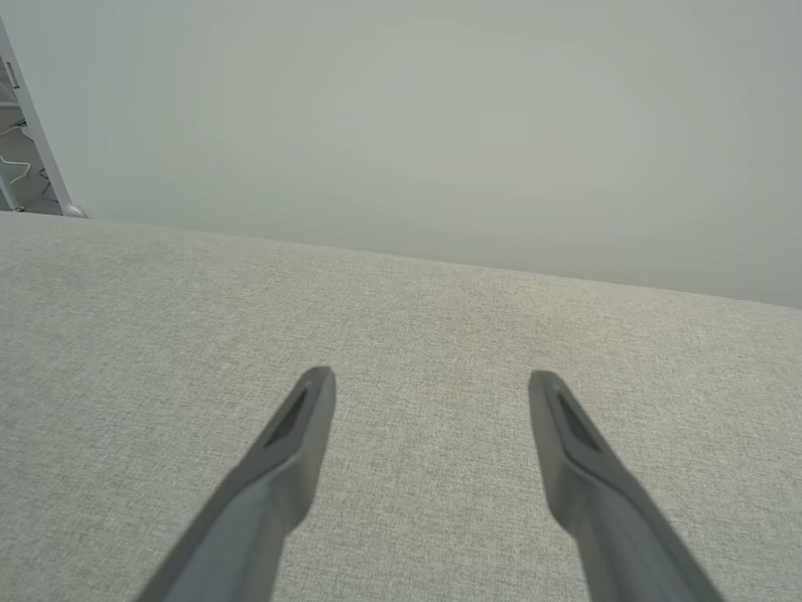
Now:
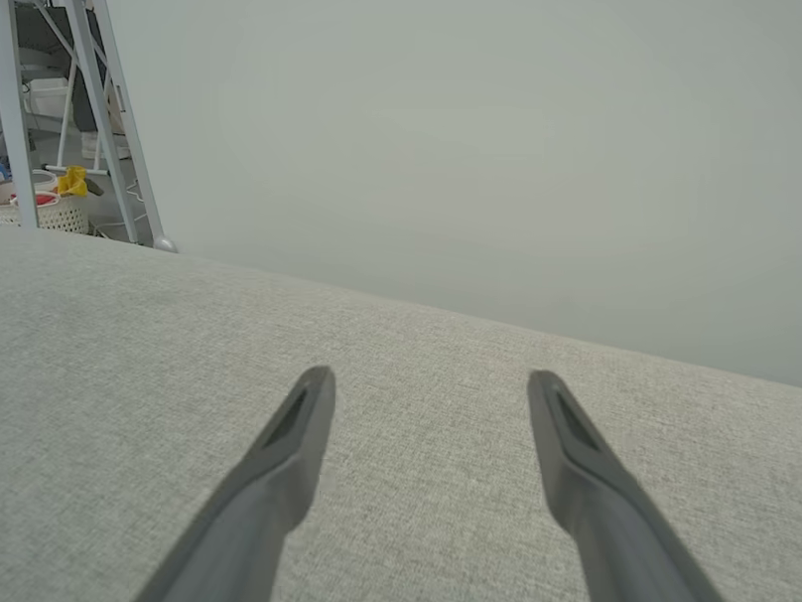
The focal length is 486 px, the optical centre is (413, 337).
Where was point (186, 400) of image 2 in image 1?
[189, 322]
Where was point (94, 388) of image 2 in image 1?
[123, 322]
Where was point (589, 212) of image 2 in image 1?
[445, 166]
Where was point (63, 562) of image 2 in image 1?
[158, 404]
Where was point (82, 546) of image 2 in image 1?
[166, 396]
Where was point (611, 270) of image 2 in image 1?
[465, 210]
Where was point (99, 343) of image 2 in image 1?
[107, 294]
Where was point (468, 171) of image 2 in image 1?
[352, 137]
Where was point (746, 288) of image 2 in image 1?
[555, 216]
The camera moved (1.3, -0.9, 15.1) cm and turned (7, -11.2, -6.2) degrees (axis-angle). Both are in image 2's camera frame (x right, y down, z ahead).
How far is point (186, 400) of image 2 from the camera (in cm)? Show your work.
Same point in image 1: (189, 322)
Lens distortion: small
Without the rotation = (189, 322) rotated by (-7, 11.2, 6.2) degrees = (295, 363)
Disparity in x = 295 - 186 = 109 px
Pixels from centre = 295 - 413 = -118 px
Depth = (focal length × move right - pixels from centre × move ahead) / disparity = (486 × 1.3 - (-118) × 15.1) / 109 = (631.8 - (-1781.8)) / 109 = 2413.6 / 109 = 22.1 cm
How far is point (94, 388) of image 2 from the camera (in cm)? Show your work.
Same point in image 1: (123, 322)
Lens distortion: small
Without the rotation = (123, 322) rotated by (-7, 11.2, 6.2) degrees = (239, 357)
Disparity in x = 239 - 94 = 145 px
Pixels from centre = 239 - 413 = -174 px
Depth = (focal length × move right - pixels from centre × move ahead) / disparity = (486 × 1.3 - (-174) × 15.1) / 145 = (631.8 - (-2627.4)) / 145 = 3259.2 / 145 = 22.5 cm
